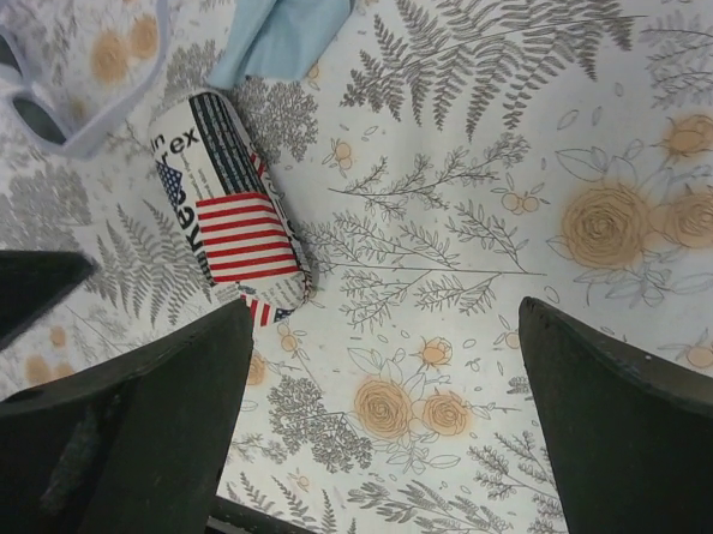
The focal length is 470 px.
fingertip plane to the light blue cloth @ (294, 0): 0.218 m
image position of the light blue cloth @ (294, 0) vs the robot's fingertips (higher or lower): higher
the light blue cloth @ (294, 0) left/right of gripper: left
